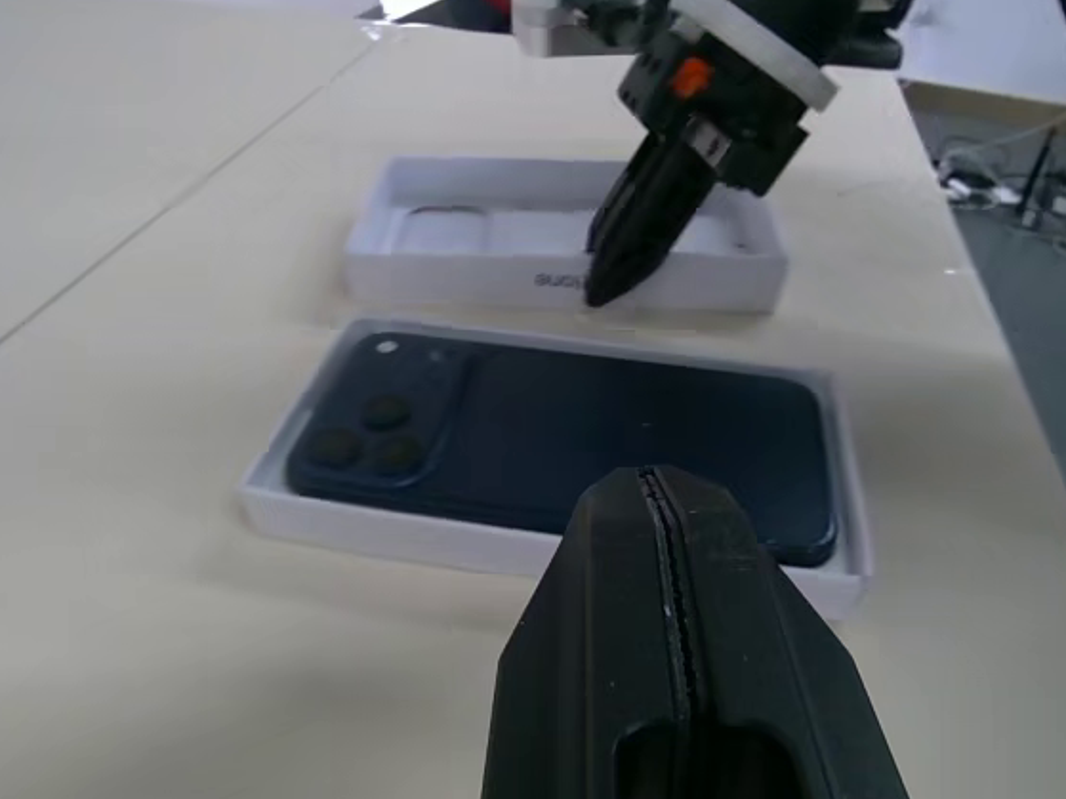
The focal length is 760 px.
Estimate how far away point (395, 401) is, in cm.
23.4
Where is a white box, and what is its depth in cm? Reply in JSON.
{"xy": [348, 527], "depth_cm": 21.1}
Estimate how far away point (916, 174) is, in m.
0.444
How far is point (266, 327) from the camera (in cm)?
29.4
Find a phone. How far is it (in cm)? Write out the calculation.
Pixel: (452, 430)
Endpoints: (315, 409), (829, 477)
Size in the image = sqrt((829 - 315)^2 + (477 - 409)^2) = 518 px
Actual size ≈ 15.7 cm
Depth = focal length * actual size / size in the image = 760 * 15.7 / 518 = 23.0 cm
